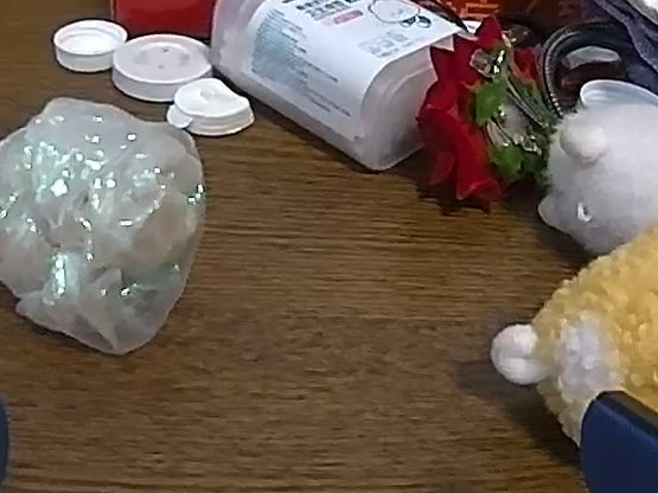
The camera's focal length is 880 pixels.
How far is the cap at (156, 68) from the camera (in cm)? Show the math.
Real size ~ 3.8 cm
Edges: (112, 68), (210, 68)
Size in the image = 210 - 112 = 98 px
Distance from the camera = focal length * real size / size in the image = 880 * 3.8 / 98 = 34.1 cm
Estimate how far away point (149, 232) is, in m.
0.22
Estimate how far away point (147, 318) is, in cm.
23.2
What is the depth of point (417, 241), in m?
0.28
